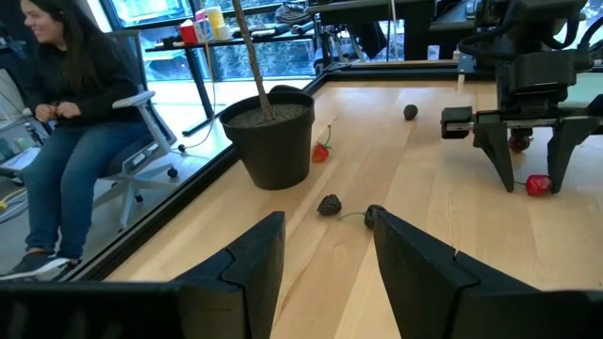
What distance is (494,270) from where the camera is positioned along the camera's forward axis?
0.065 metres

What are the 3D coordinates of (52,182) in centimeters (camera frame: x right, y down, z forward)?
(-105.9, 3.9, 126.9)

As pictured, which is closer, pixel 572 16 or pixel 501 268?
pixel 501 268

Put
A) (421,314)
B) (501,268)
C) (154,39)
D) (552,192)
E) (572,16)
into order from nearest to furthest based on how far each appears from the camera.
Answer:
(421,314) → (501,268) → (572,16) → (552,192) → (154,39)

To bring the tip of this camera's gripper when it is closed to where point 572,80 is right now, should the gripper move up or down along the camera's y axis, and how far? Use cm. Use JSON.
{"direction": "up", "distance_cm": 10.6}

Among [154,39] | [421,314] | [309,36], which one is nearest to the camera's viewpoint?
[421,314]

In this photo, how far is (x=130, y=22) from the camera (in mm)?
3377

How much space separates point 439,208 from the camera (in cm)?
32.4

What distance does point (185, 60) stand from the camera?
342.6cm

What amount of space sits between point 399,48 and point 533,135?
74.2 cm

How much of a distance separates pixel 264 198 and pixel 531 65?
31.6 centimetres

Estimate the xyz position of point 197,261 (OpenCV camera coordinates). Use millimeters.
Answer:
(-107, 89, 306)

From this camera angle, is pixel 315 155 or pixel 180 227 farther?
pixel 315 155

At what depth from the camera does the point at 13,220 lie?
1805 mm

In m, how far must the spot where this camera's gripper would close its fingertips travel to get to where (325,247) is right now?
0.198

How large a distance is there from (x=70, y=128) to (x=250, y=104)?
1.321m

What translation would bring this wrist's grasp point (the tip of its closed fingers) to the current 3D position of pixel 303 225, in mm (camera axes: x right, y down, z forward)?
(-10, 38, 220)

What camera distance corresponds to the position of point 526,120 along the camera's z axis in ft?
1.084

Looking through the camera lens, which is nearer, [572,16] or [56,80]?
[572,16]

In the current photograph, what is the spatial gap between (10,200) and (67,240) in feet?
3.912

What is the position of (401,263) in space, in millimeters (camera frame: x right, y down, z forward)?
(26, 24, 82)

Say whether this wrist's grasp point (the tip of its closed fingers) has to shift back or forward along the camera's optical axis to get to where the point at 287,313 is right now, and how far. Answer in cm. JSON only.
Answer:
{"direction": "forward", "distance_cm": 13.6}

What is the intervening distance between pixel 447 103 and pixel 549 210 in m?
0.302

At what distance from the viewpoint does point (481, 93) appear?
0.563 meters

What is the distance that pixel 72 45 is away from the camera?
48.89 inches

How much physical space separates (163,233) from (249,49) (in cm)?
23.2

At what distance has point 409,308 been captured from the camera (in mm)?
79
